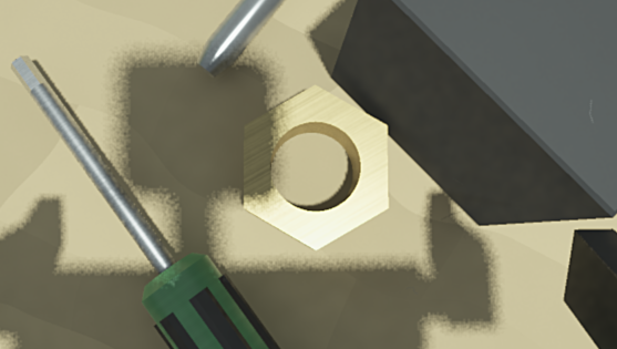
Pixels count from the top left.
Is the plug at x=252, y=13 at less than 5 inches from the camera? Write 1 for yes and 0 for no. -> 0
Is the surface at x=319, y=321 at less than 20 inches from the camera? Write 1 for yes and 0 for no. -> 1
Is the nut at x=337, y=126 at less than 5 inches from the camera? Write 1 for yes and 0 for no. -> 0
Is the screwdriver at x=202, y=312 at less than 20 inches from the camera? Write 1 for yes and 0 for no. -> 1
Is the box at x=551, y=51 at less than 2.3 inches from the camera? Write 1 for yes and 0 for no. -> 0
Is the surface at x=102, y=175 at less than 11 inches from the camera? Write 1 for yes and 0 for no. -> 1
